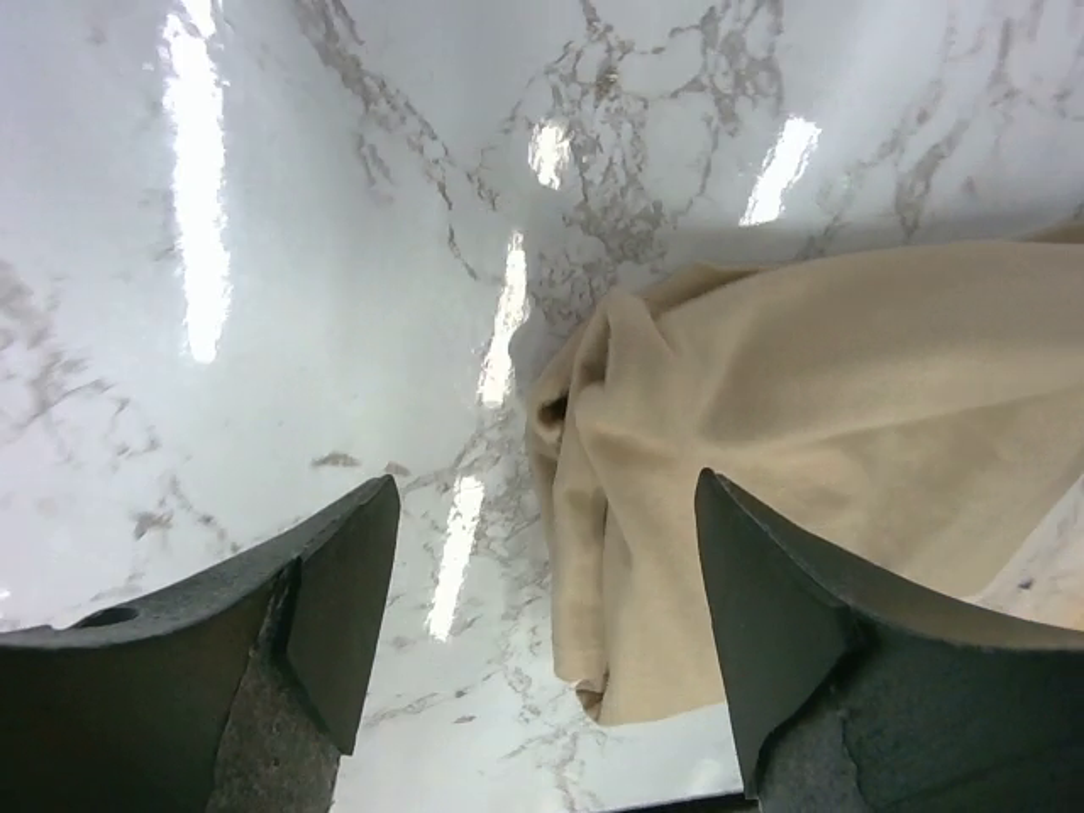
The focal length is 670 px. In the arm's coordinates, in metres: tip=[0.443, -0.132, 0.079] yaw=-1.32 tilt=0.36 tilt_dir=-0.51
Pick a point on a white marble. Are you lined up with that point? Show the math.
White marble: at (307, 229)
Going straight down, the gripper lands at: (487, 342)
Offset right in the image: about -0.045 m
Offset up in the image: about 0.041 m
Image right, in the arm's axes = (cos(yaw), sin(yaw)) = (cos(-1.32), sin(-1.32)) = (0.248, -0.969)
Image up, in the arm's axes = (-sin(yaw), cos(yaw)) = (0.969, 0.248)
Move = offset right * image right + offset up * image up = -0.045 * (0.248, -0.969) + 0.041 * (0.969, 0.248) = (0.029, 0.054) m
Target = tip + move = (0.443, -0.132) + (0.029, 0.054) = (0.472, -0.078) m
Distance to move = sqrt(0.029^2 + 0.054^2) = 0.061 m
Lined up (within 0.02 m)? 0.061 >= 0.02, so no
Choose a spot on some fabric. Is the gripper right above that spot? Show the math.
Fabric: at (890, 393)
Going straight down, the gripper lands at: (487, 342)
Offset right in the image: about 0.104 m
Offset up in the image: about -0.002 m
Image right, in the arm's axes = (cos(yaw), sin(yaw)) = (cos(-1.32), sin(-1.32)) = (0.248, -0.969)
Image up, in the arm's axes = (-sin(yaw), cos(yaw)) = (0.969, 0.248)
Move = offset right * image right + offset up * image up = 0.104 * (0.248, -0.969) + (-0.002) * (0.969, 0.248) = (0.024, -0.101) m
Target = tip + move = (0.443, -0.132) + (0.024, -0.101) = (0.467, -0.233) m
Distance to move = sqrt(0.024^2 + (-0.101)^2) = 0.104 m
Lined up (within 0.02 m)? 0.104 >= 0.02, so no
